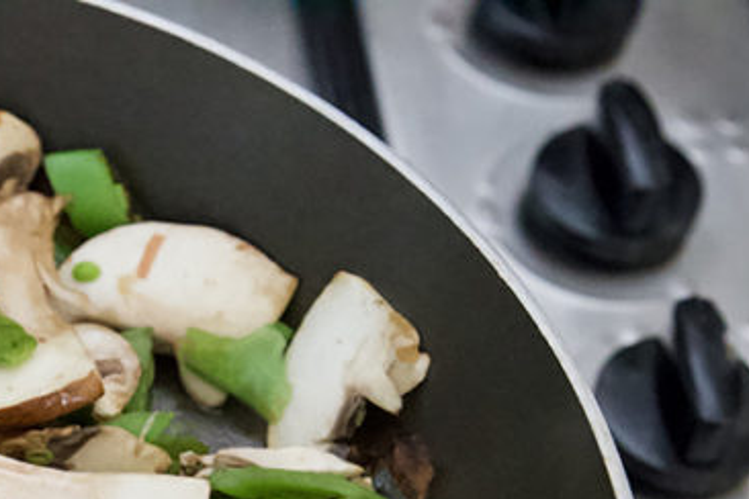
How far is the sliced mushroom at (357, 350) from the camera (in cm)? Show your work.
Endpoints: (338, 272), (336, 440)
True size ≈ 3.3 cm
Size in the image = √((338 − 336)² + (440 − 272)²) = 168 px
Focal length ≈ 3560 px
Distance = focal length × true size / size in the image = 3560 × 3.3 / 168 = 69.9 cm
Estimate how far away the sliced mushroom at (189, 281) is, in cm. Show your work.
Endpoints: (71, 252), (285, 312)
True size ≈ 4.5 cm
Size in the image = √((285 − 71)² + (312 − 252)²) = 222 px
Distance = focal length × true size / size in the image = 3560 × 4.5 / 222 = 72.2 cm
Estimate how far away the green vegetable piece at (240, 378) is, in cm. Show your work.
Endpoints: (179, 368), (286, 368)
True size ≈ 2.1 cm
Size in the image = 286 − 179 = 107 px
Distance = focal length × true size / size in the image = 3560 × 2.1 / 107 = 69.9 cm
